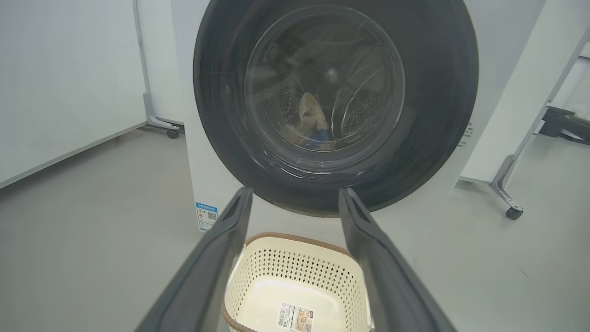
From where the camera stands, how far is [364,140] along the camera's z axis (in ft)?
1.527

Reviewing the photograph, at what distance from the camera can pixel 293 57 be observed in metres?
0.450

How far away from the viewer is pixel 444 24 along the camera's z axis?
30.0 cm

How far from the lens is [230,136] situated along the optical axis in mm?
471

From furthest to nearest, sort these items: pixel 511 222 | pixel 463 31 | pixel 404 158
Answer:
pixel 511 222
pixel 404 158
pixel 463 31

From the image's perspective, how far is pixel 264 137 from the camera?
49.3 centimetres

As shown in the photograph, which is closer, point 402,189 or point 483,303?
point 402,189

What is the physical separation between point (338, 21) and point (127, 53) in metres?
1.228

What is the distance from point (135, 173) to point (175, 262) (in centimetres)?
55.7

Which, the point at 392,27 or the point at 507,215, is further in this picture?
the point at 507,215

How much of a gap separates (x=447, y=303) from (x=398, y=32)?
2.214ft

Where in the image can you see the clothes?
(310, 115)

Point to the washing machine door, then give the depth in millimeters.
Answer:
(221,92), 439 millimeters

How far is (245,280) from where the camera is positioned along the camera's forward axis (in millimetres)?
531

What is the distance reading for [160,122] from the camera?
53.41 inches

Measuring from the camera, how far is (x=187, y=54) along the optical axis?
1.424 feet

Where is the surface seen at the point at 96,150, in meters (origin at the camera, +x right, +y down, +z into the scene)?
(-1.007, -0.053, 1.105)

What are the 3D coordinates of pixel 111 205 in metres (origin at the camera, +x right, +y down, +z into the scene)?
(-0.654, 0.159, 0.781)

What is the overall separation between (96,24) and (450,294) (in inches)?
65.00
